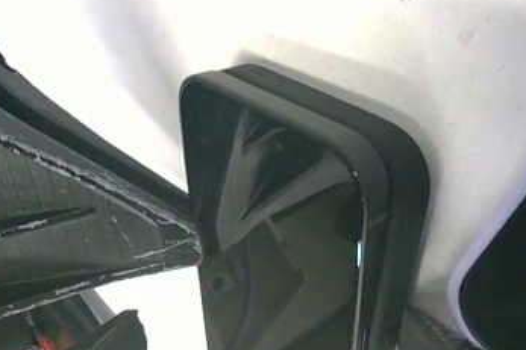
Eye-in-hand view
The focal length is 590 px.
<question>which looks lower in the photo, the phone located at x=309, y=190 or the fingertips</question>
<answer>the fingertips</answer>
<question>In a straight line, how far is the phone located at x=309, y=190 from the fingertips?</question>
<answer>3.6 cm</answer>
